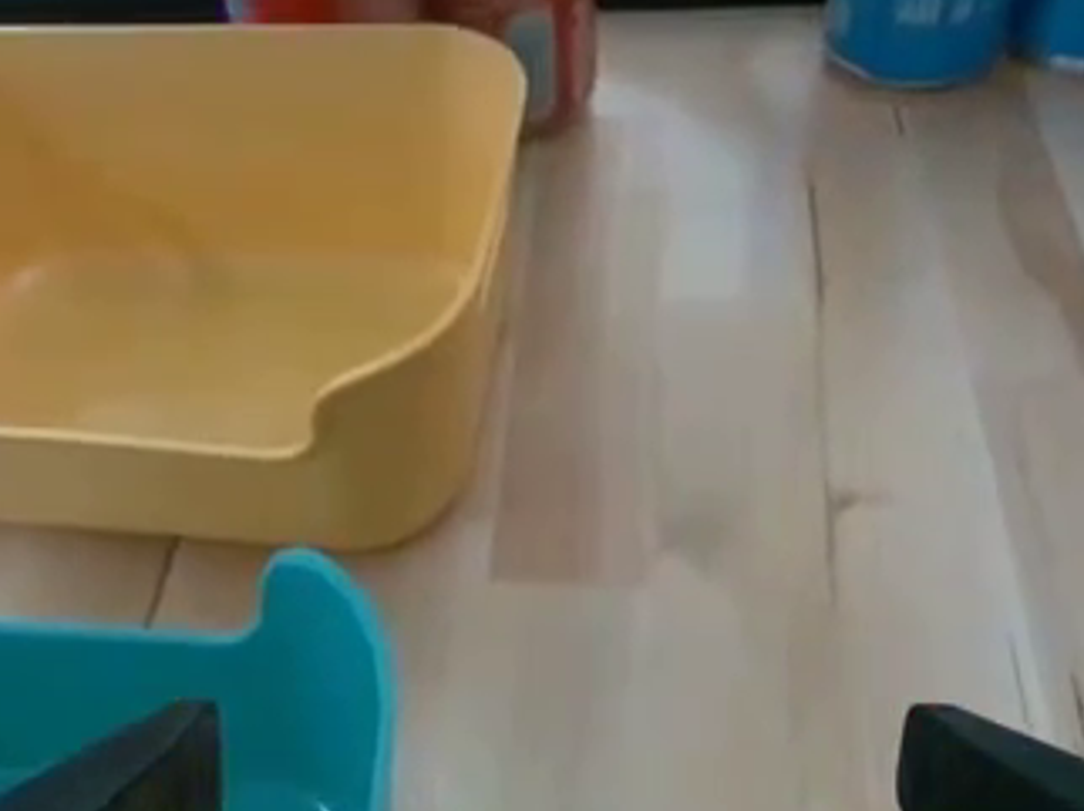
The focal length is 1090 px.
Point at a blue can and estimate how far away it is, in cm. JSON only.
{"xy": [917, 5], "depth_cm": 38.6}
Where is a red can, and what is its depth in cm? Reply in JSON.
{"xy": [536, 8], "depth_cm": 36.8}
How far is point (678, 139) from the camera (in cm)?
40.6
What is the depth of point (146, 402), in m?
0.338
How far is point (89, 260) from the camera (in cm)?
37.9
